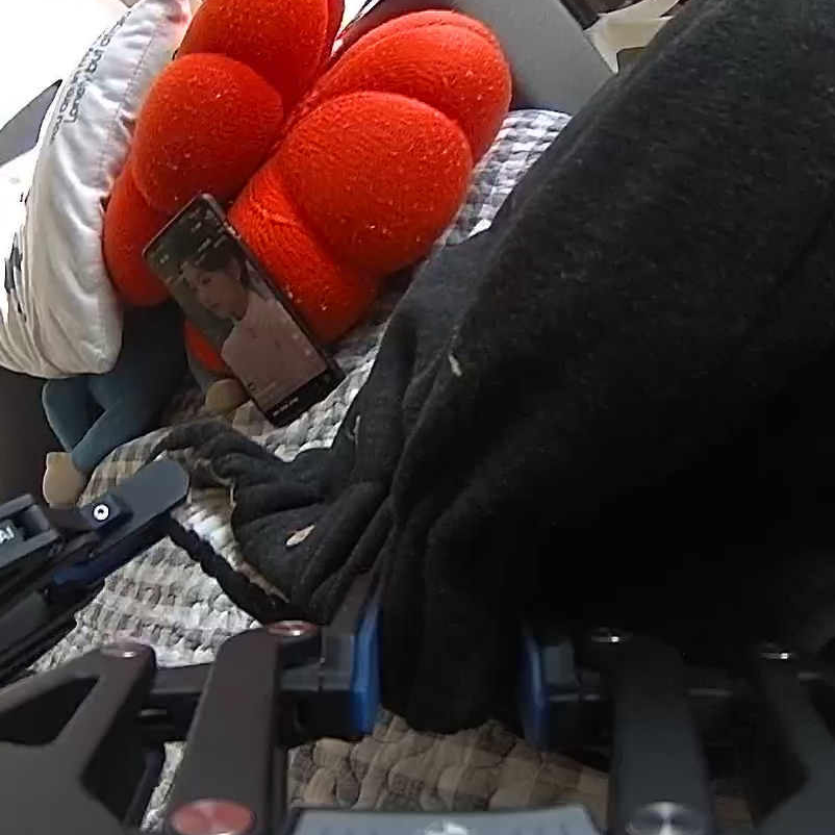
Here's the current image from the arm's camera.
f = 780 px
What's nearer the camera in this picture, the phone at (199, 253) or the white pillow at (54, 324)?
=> The phone
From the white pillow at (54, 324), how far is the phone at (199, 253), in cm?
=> Approx. 21.4 cm
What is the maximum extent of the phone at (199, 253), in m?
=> Approx. 0.165 m
